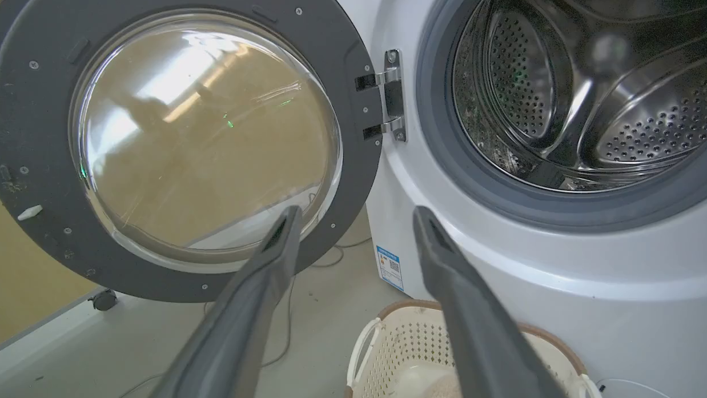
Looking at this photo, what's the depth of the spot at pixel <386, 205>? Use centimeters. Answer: 55.2
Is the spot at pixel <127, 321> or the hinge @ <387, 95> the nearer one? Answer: hinge @ <387, 95>
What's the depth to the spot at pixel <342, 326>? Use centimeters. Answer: 64.8
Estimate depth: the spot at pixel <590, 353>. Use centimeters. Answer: 36.6
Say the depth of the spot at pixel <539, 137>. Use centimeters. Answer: 65.2
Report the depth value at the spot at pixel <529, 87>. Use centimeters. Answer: 62.4
